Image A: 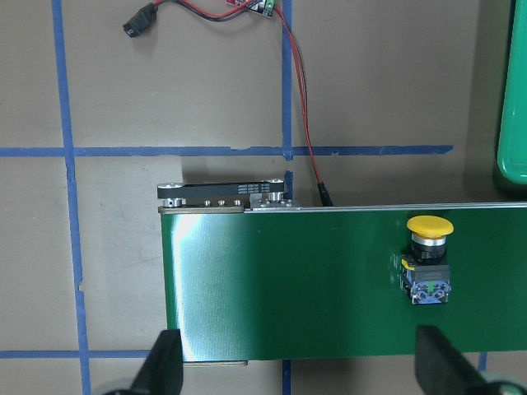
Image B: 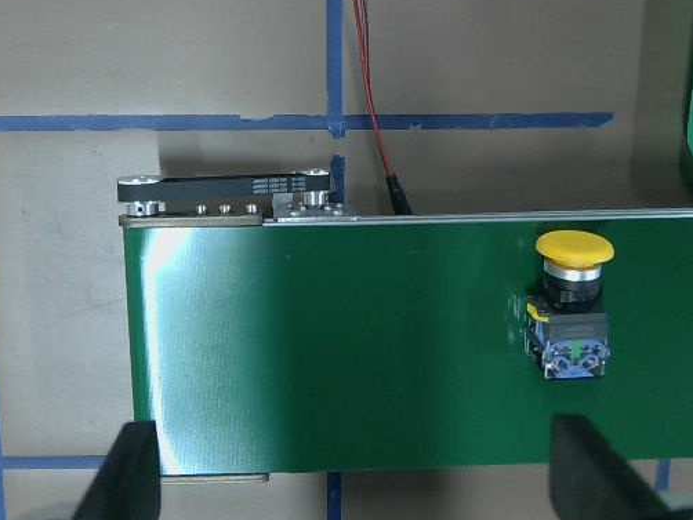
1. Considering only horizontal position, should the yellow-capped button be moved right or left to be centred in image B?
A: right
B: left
B
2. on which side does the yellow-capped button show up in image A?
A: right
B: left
A
